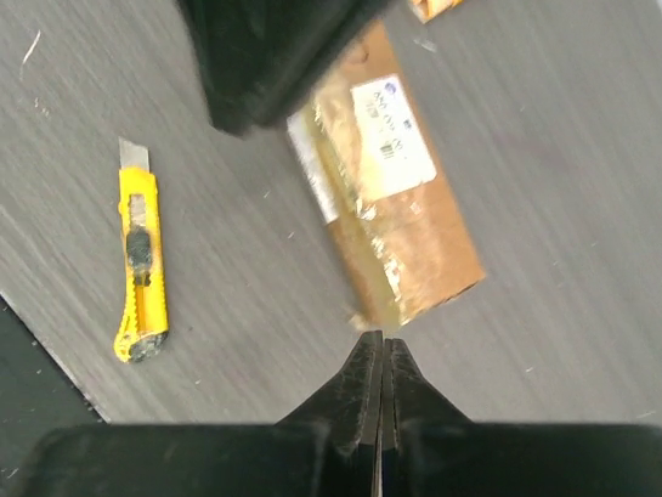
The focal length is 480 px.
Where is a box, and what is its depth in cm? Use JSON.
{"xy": [360, 136], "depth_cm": 31.2}
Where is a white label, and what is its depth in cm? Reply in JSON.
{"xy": [392, 140], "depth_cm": 32.1}
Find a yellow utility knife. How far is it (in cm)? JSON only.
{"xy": [141, 334], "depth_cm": 31.1}
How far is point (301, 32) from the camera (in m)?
0.116
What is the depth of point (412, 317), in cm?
31.6
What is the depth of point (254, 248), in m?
0.350
